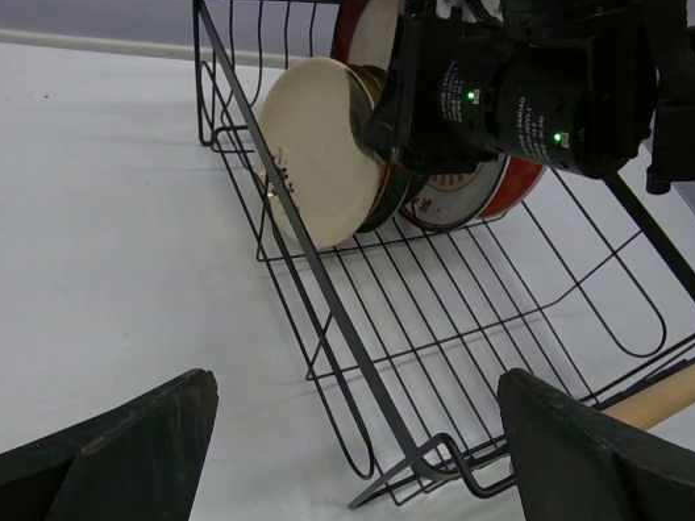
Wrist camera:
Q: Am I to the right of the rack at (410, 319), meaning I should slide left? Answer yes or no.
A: no
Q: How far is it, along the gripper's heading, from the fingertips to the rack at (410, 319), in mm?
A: Around 228mm to go.
